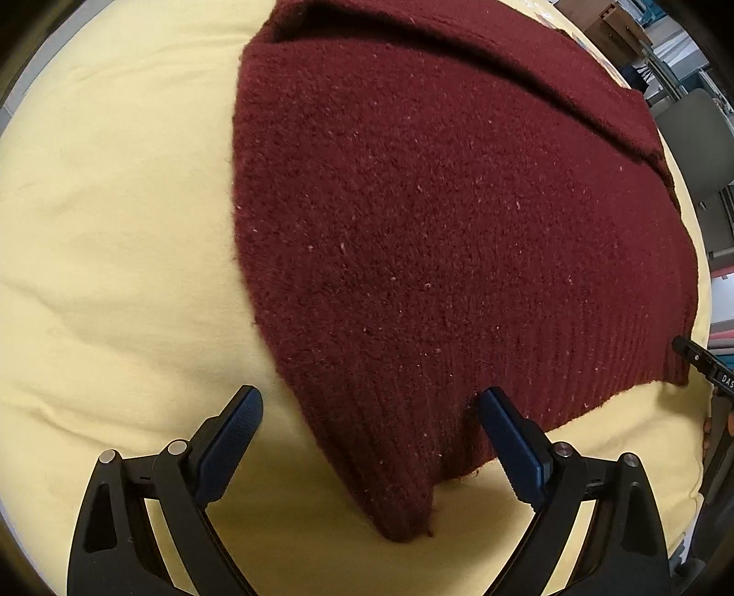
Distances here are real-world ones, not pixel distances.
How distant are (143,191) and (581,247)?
22.4cm

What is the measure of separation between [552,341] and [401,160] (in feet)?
0.363

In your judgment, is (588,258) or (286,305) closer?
(286,305)

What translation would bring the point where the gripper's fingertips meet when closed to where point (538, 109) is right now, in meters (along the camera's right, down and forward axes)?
(0.115, -0.172, 0.001)

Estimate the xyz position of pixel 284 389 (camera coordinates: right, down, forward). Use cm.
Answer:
(-3.0, 2.8, 9.3)

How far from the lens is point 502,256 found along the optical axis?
11.5 centimetres

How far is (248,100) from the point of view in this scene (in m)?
0.096

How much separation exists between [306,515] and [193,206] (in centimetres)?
12.9

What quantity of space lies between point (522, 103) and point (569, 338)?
0.151 meters

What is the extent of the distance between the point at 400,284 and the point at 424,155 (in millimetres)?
60

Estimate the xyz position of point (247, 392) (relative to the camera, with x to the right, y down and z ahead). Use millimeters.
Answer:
(-40, 27, 84)

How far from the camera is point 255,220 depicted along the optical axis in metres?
0.096

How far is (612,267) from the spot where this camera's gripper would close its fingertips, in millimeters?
170

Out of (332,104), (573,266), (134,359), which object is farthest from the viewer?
(573,266)

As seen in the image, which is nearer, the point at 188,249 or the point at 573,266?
the point at 188,249

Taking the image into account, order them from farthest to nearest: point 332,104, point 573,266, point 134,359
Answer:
point 573,266, point 332,104, point 134,359

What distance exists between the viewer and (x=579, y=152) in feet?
0.449

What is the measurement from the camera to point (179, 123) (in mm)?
90

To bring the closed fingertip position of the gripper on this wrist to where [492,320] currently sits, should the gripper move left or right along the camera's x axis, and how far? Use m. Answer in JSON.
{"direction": "right", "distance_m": 0.052}

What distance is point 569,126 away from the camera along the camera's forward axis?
0.454 ft

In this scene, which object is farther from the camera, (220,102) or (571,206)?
(571,206)

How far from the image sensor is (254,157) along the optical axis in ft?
0.316

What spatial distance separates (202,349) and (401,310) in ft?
0.244

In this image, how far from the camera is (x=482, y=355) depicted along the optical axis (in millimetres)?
110

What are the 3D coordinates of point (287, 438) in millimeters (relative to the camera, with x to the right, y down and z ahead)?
(-30, 46, 90)

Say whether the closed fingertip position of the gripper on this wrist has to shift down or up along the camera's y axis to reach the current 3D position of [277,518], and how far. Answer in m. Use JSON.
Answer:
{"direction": "down", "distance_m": 0.047}

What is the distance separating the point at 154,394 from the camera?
0.264 feet
